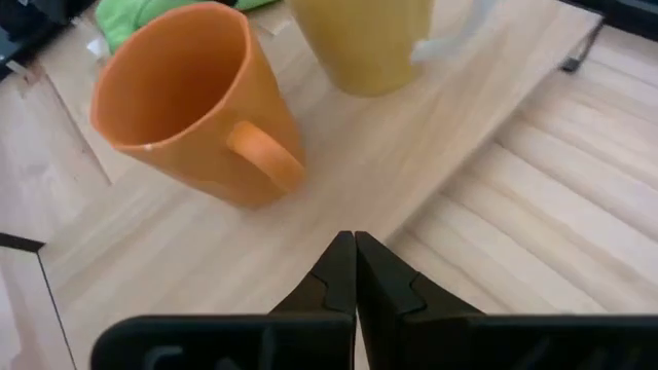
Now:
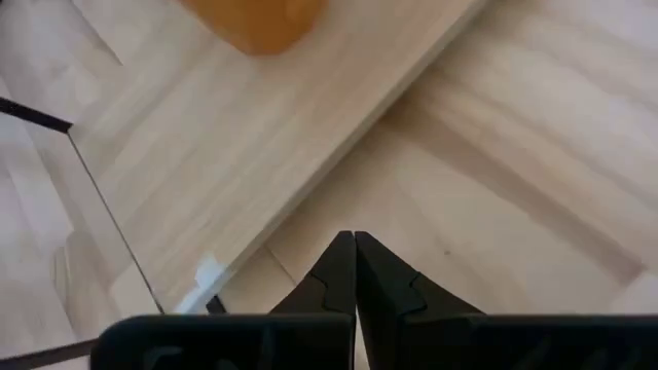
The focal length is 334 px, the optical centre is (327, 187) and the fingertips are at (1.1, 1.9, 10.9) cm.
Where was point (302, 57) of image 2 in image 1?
[290, 209]
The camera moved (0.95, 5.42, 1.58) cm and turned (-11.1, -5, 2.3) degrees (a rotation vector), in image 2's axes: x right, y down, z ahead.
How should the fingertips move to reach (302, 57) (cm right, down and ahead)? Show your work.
Same point in image 1: (290, 209)
Lens distortion: small
Without the rotation = (290, 209) rotated by (11.1, 5, -2.3) degrees = (319, 145)
Disparity in y = 145 - 57 = 88 px
Pixels from centre = 145 - 187 = -42 px
Depth = (focal length × move down - pixels from centre × move ahead) / disparity = (334 × 5.42 - (-42) × 1.58) / 88 = (1810.28 - (-66.36)) / 88 = 1876.64 / 88 = 21.3 cm
Right of the camera = (x - centre x) × depth / focal length = (302 - 327) × 21.3 / 334 = -1.6 cm
Down from the camera = (y - centre y) × depth / focal length = (57 - 187) × 21.3 / 334 = -8.3 cm
From the fingertips = (right, down, depth) - fingertips = (-1.6, -8.3, 21.3) - (1.1, 1.9, 10.9) = (-2.7, -10.2, 10.4) cm
If I closed now, would that point be between the fingertips? no
